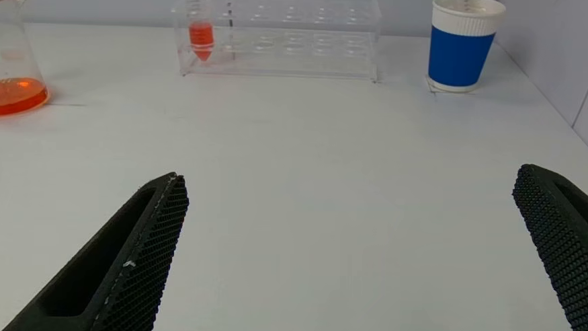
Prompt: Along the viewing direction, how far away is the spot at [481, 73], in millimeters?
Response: around 552 mm

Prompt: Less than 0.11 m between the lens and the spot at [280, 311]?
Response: no

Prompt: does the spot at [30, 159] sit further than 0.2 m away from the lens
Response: yes

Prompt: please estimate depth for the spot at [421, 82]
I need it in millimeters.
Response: around 531 mm

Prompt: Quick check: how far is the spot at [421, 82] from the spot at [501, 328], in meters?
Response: around 0.351 m

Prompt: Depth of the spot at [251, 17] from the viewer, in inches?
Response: around 27.2 in

